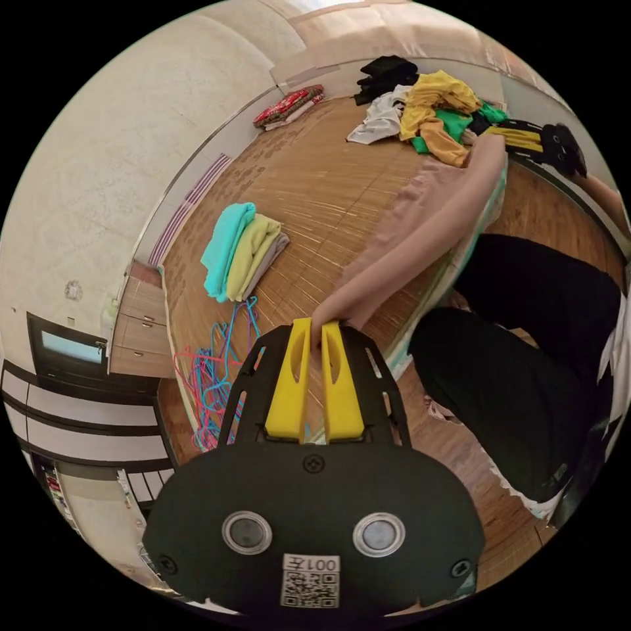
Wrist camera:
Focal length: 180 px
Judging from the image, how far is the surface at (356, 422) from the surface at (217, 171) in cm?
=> around 182.9 centimeters
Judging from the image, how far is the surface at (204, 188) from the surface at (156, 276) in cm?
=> around 82.3 centimeters
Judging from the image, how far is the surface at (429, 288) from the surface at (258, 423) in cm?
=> around 29.5 centimeters
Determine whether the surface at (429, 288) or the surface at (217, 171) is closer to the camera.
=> the surface at (429, 288)
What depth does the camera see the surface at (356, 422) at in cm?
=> around 6.4 centimeters
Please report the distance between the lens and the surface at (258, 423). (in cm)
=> around 6.2 centimeters
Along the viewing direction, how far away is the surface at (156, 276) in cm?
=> around 114.4 centimeters
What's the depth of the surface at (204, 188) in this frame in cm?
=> around 110.6 centimeters
